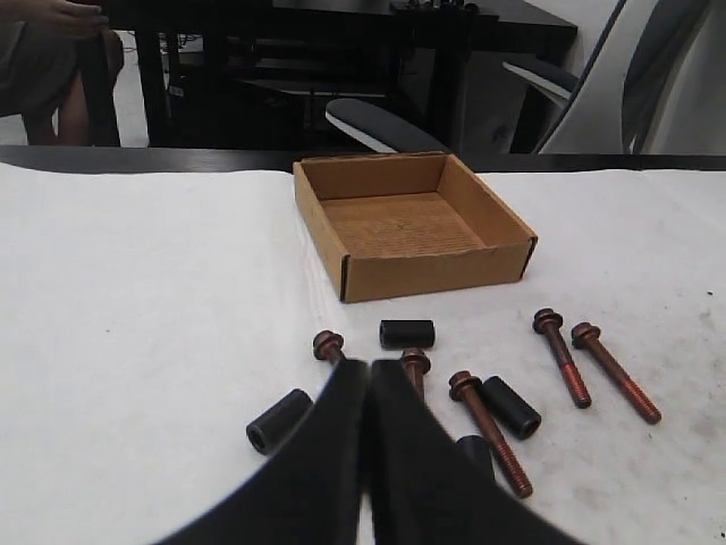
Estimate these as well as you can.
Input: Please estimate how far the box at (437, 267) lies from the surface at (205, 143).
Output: 169.7 centimeters
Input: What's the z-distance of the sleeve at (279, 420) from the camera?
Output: 27.7 centimeters
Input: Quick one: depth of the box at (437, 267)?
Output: 38.7 centimeters
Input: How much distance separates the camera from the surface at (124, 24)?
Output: 116.0 centimeters
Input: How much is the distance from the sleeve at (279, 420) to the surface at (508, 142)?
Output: 145.4 centimeters
